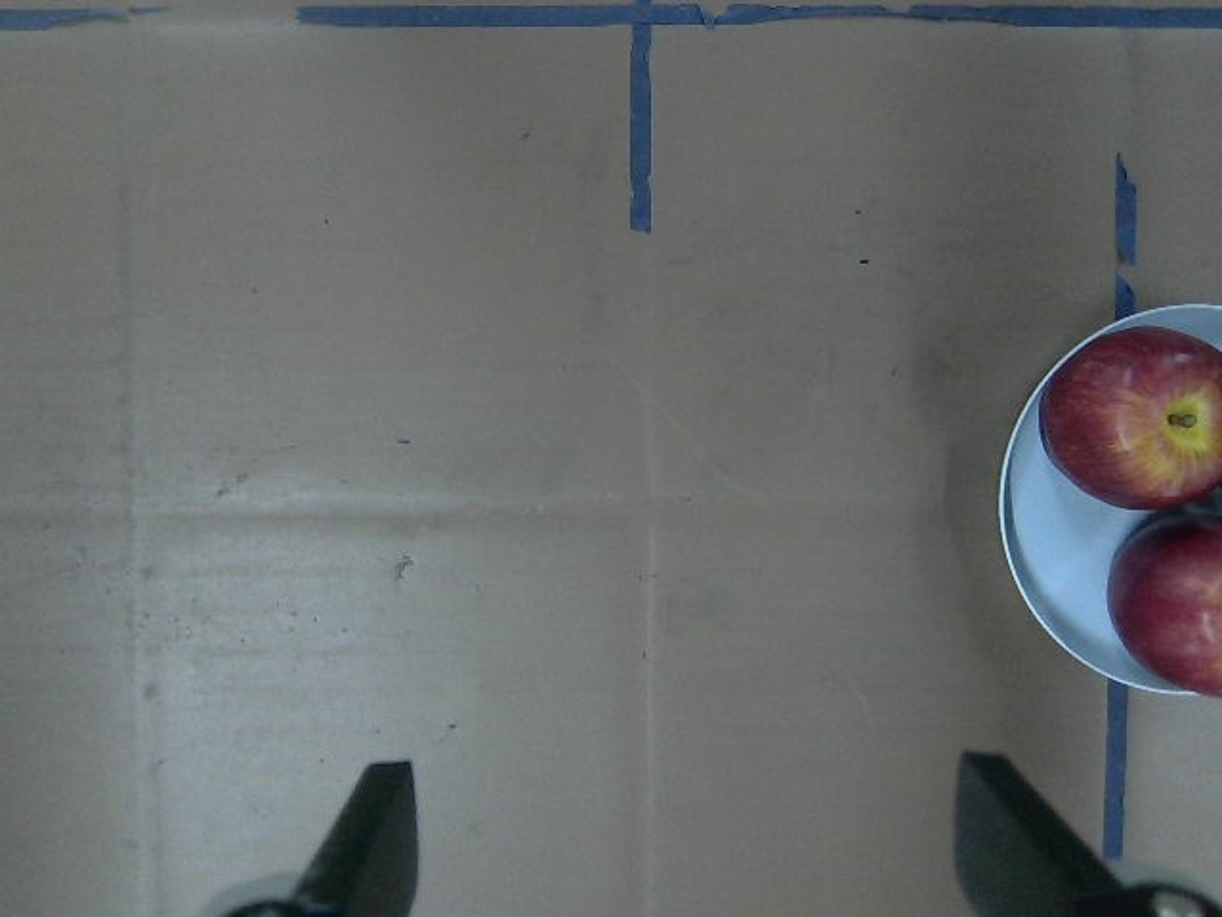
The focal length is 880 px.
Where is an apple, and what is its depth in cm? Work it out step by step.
Pixel: (1131, 409)
Opposite edges: (1130, 327), (1130, 507)
Size in pixels = 507 - 327 = 180 px
True size ≈ 7.6 cm
Depth = focal length * true size / size in pixels = 880 * 7.6 / 180 = 37.2 cm
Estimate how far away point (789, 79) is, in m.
0.42
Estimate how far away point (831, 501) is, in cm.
42.7
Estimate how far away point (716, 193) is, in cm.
42.2
